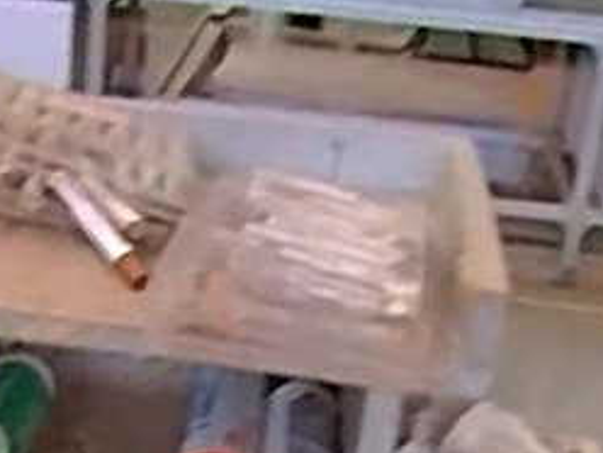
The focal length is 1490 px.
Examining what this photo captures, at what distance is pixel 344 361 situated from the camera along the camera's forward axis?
29.24 inches

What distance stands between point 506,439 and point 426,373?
6.51 inches

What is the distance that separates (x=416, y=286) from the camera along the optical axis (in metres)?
0.814

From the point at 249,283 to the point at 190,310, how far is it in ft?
0.116

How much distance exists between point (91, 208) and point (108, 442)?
227 mm

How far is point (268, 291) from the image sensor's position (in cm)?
75.9

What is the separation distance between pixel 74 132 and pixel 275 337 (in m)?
0.280

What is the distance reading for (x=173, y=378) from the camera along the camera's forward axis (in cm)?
108.1

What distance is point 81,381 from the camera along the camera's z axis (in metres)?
1.047

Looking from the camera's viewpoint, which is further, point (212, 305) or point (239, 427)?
point (239, 427)

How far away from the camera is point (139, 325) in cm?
76.2

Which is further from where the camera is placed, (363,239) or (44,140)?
(44,140)

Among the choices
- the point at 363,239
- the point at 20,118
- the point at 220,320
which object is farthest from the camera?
the point at 20,118

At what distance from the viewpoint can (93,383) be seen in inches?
41.38

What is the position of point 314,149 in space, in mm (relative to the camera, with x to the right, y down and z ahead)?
(9, -52, 1012)

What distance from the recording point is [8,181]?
928 mm

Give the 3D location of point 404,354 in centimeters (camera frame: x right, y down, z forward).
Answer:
(5.3, 6.5, 76.3)

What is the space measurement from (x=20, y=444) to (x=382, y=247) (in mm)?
277

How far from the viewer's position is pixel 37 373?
3.329 feet

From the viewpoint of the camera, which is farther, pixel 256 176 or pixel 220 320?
pixel 256 176

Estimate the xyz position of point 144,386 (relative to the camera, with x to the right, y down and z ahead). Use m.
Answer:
(-0.113, 0.115, 1.068)

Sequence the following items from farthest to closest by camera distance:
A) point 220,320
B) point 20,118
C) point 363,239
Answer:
point 20,118 → point 363,239 → point 220,320

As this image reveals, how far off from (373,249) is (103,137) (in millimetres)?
225
